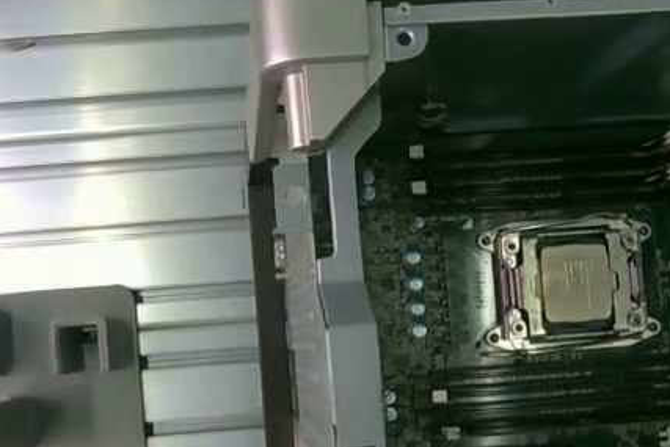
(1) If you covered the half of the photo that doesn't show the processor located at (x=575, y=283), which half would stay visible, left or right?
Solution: right
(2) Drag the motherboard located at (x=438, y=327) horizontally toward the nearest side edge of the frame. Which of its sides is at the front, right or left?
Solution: right
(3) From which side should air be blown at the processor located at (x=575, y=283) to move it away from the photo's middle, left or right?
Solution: left
